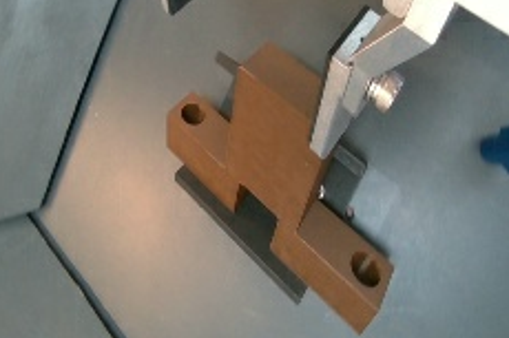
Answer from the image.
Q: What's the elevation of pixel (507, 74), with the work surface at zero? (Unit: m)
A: 0.000
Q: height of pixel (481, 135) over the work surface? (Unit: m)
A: 0.000
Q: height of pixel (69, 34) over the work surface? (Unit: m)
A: 0.028
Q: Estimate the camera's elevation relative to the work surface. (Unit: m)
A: 0.279
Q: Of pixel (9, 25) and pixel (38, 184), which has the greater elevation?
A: pixel (9, 25)
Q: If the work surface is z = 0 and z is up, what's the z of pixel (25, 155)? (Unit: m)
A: 0.029
